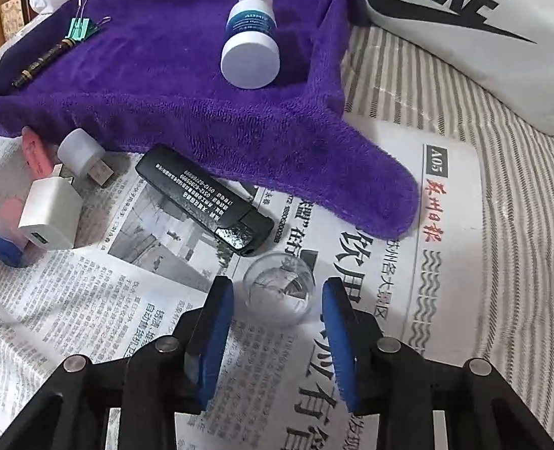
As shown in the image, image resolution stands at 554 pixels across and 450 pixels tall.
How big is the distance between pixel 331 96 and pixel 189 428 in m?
0.151

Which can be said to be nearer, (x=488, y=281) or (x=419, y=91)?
(x=488, y=281)

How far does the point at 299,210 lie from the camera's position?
0.480 ft

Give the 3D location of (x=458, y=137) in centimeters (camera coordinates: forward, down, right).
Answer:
(17.3, -5.6, 11.9)

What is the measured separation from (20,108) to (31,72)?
0.110 m

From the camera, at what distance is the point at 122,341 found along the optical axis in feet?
0.379

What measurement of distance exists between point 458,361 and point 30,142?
27.8 cm

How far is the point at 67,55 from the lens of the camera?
0.742ft

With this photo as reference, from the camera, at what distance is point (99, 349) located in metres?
0.112

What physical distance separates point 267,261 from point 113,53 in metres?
0.231

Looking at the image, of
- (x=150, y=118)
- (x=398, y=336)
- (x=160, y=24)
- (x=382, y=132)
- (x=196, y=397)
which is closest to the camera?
(x=196, y=397)

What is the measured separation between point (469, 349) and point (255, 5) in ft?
0.797

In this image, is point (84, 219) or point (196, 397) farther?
point (84, 219)

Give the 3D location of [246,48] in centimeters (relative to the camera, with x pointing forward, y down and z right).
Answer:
(15.6, -10.0, -1.8)

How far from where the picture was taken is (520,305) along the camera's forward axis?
0.120 m

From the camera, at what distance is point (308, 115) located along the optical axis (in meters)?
0.121

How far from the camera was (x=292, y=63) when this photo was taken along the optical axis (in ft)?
0.645

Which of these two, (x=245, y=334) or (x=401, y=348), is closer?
(x=401, y=348)

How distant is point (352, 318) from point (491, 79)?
226 mm

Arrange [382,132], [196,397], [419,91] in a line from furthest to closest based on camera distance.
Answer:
1. [419,91]
2. [382,132]
3. [196,397]

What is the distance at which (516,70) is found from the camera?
0.162 m

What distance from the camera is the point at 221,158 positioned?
0.484 feet

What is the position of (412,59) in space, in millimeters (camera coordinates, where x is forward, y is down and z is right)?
(216, -137, 114)
